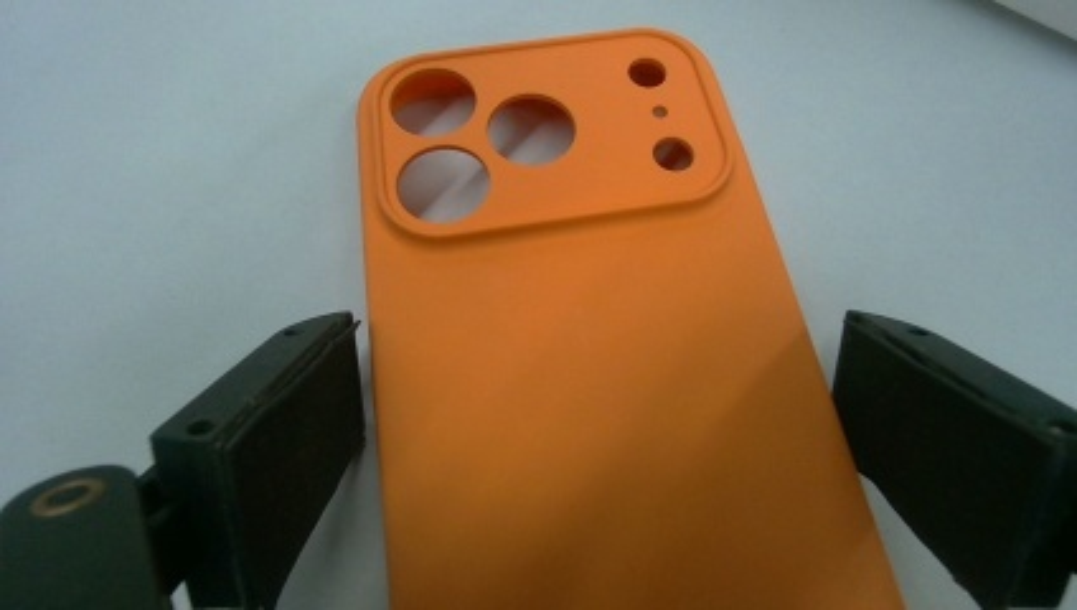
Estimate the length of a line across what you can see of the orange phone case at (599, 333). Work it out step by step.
True size ≈ 6.7 cm
Edge pixels: (375, 351), (801, 317)
Size in pixels = √((801 - 375)² + (351 - 317)²) = 427 px
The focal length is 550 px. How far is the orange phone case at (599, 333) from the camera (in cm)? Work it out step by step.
Depth = focal length · true size / size in pixels = 550 · 6.7 / 427 = 8.6 cm
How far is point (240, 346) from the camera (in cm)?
10.2
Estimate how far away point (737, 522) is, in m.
0.076
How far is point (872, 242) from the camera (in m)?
0.112
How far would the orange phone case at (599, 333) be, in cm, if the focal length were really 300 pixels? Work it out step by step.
Depth = focal length · true size / size in pixels = 300 · 6.7 / 427 = 4.7 cm
